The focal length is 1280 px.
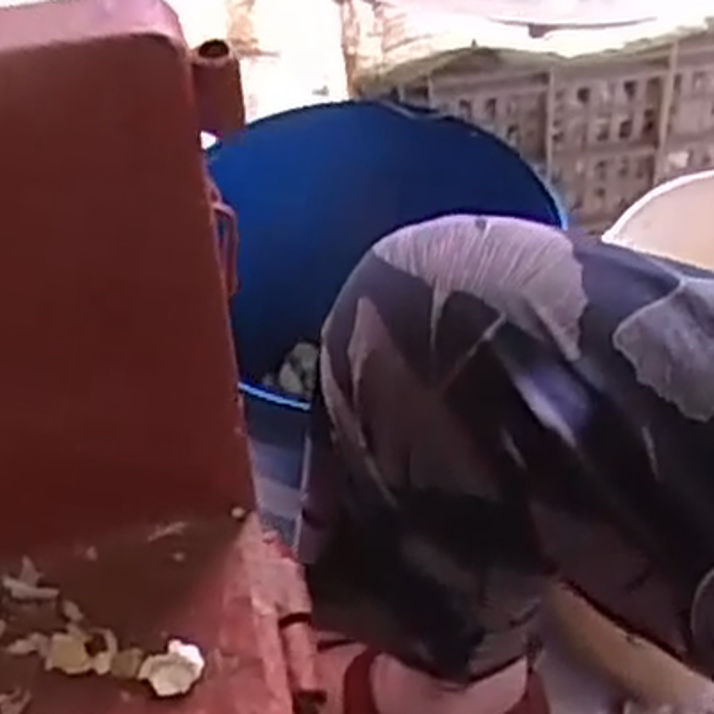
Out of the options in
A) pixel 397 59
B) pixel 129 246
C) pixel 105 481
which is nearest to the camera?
pixel 129 246

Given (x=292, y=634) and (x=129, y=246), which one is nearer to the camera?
(x=129, y=246)

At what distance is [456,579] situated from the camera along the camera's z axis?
1.803 feet

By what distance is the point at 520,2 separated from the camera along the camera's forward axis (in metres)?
0.813

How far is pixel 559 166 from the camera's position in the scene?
93.5 cm

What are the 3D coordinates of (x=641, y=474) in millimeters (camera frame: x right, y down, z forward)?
(107, 44, 479)

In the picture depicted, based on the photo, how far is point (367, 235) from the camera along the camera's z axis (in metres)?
0.920

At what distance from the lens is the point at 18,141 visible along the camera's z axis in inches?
13.86

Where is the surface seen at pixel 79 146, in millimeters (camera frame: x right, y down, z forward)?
(-77, -59, 359)

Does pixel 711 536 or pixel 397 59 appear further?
pixel 397 59

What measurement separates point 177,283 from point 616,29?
1.591 ft

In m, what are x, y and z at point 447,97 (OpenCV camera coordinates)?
(0.061, -0.175, 0.853)

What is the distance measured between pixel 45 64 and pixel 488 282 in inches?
8.14

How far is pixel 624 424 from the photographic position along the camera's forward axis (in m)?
0.478

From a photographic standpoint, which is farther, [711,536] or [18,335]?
[711,536]

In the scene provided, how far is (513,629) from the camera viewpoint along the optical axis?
26.90 inches

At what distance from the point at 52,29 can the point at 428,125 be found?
52.0 centimetres

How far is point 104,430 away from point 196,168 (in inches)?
4.47

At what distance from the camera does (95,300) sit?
1.334ft

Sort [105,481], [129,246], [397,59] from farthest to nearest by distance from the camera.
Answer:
[397,59]
[105,481]
[129,246]

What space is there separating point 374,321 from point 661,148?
0.492 m

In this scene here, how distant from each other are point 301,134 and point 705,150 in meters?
0.307

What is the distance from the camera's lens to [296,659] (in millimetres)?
508
